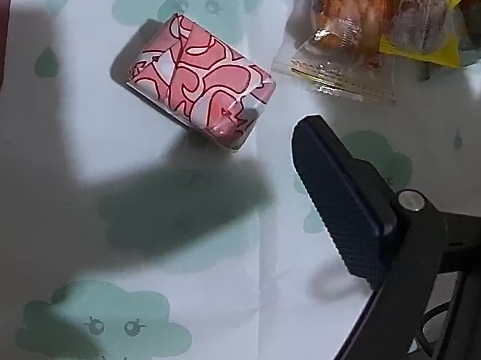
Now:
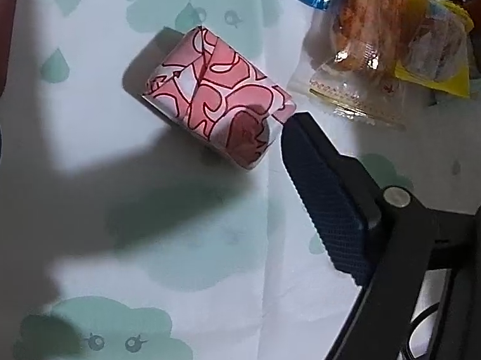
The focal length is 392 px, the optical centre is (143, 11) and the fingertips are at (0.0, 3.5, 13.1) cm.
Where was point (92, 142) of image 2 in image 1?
[82, 131]
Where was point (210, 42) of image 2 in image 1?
[186, 27]
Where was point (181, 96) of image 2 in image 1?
[160, 79]
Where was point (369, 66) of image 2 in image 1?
[351, 42]
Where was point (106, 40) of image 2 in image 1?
[93, 34]
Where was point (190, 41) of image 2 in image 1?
[167, 28]
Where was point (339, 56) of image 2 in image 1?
[319, 34]
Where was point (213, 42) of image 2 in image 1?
[189, 27]
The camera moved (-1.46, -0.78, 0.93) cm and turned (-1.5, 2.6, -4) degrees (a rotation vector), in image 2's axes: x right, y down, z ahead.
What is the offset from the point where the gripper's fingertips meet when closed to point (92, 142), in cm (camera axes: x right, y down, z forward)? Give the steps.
Match in image 1: (82, 131)
Lens distortion: small
With the camera's turn undone = (82, 131) rotated by (1.5, -2.6, 4) degrees = (56, 116)
Disparity in x = 56 - 92 = -36 px
Pixels from centre = 56 - 143 = -87 px
Depth = (focal length * move right - pixels from centre * move ahead) / disparity = (392 * (-1.46) - (-87) * 0.93) / (-36) = (-572.32 - (-80.91)) / (-36) = -491.41 / (-36) = 13.7 cm
Right of the camera ~ -1.8 cm
Down from the camera ~ 4.8 cm
Offset = (right, down, depth) - fingertips = (-1.8, 4.8, 13.7) - (0.0, 3.5, 13.1) = (-1.8, 1.3, 0.6) cm
Between the fingers? maybe
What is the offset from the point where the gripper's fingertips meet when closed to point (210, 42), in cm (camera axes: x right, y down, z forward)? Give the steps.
Match in image 1: (186, 27)
Lens distortion: small
With the camera's turn undone = (186, 27) rotated by (1.5, -2.6, 4) degrees = (167, 19)
Disparity in x = 167 - 210 = -43 px
Pixels from centre = 167 - 143 = 24 px
Depth = (focal length * move right - pixels from centre * move ahead) / disparity = (392 * (-1.46) - 24 * 0.93) / (-43) = (-572.32 - 22.32) / (-43) = -594.64 / (-43) = 13.8 cm
Right of the camera = (x - centre x) * depth / focal length = (210 - 143) * 13.8 / 392 = 2.4 cm
Down from the camera = (y - centre y) * depth / focal length = (42 - 11) * 13.8 / 392 = 1.1 cm
Offset = (right, down, depth) - fingertips = (2.4, 1.1, 13.8) - (0.0, 3.5, 13.1) = (2.4, -2.4, 0.7) cm
Between the fingers? no
